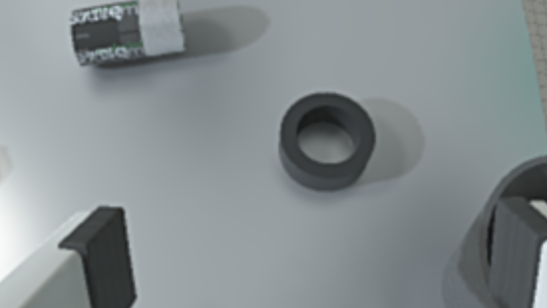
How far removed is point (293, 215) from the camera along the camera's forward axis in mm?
261

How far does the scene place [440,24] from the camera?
1.025 feet

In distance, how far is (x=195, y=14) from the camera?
310 millimetres

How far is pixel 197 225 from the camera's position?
258 mm

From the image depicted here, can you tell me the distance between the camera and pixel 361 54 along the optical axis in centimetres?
30.1

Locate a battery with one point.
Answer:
(128,30)

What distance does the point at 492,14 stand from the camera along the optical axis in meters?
0.32

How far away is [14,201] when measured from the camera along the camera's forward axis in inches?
10.19
